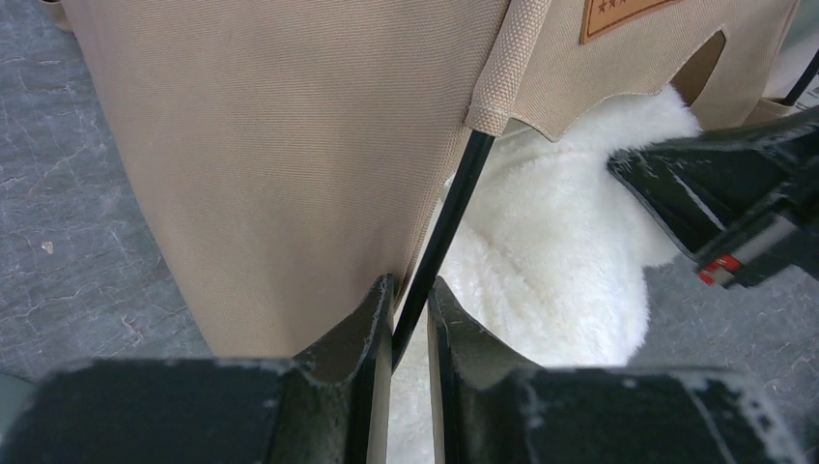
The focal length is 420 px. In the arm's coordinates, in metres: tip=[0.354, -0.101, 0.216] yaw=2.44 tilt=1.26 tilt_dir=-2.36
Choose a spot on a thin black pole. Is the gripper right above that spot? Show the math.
Thin black pole: pixel (479, 144)
Where the gripper would land: (411, 285)
Gap right in the picture ≈ 0.004 m
Gap up in the picture ≈ 0.025 m
Picture right, in the arm's axes = (cos(yaw), sin(yaw)) = (cos(2.44), sin(2.44)) = (-0.764, 0.645)
Picture up, in the arm's axes = (-sin(yaw), cos(yaw)) = (-0.645, -0.764)
Move = gap right · picture right + gap up · picture up = 0.004 · (-0.764, 0.645) + 0.025 · (-0.645, -0.764) = (-0.019, -0.017) m
Target = tip + move = (0.354, -0.101) + (-0.019, -0.017) = (0.335, -0.118) m
Distance to move = √((-0.019)² + (-0.017)²) = 0.025 m
Lined up (within 0.02 m)? 0.025 ≥ 0.02, so no
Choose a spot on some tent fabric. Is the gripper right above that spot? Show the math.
Tent fabric: pixel (294, 108)
Where the gripper would land: (411, 285)
Gap right in the picture ≈ -0.046 m
Gap up in the picture ≈ 0.062 m
Picture right, in the arm's axes = (cos(yaw), sin(yaw)) = (cos(2.44), sin(2.44)) = (-0.764, 0.645)
Picture up, in the arm's axes = (-sin(yaw), cos(yaw)) = (-0.645, -0.764)
Move = gap right · picture right + gap up · picture up = -0.046 · (-0.764, 0.645) + 0.062 · (-0.645, -0.764) = (-0.005, -0.077) m
Target = tip + move = (0.354, -0.101) + (-0.005, -0.077) = (0.349, -0.178) m
Distance to move = √((-0.005)² + (-0.077)²) = 0.077 m
Lined up (within 0.02 m)? 0.077 ≥ 0.02, so no
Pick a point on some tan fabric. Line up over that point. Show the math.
Tan fabric: pixel (633, 60)
Where the gripper would land: (411, 285)
Gap right in the picture ≈ 0.089 m
Gap up in the picture ≈ 0.095 m
Picture right, in the arm's axes = (cos(yaw), sin(yaw)) = (cos(2.44), sin(2.44)) = (-0.764, 0.645)
Picture up, in the arm's axes = (-sin(yaw), cos(yaw)) = (-0.645, -0.764)
Move = gap right · picture right + gap up · picture up = 0.089 · (-0.764, 0.645) + 0.095 · (-0.645, -0.764) = (-0.129, -0.015) m
Target = tip + move = (0.354, -0.101) + (-0.129, -0.015) = (0.225, -0.116) m
Distance to move = √((-0.129)² + (-0.015)²) = 0.130 m
Lined up before the move (within 0.02 m)? 0.130 ≥ 0.02, so no
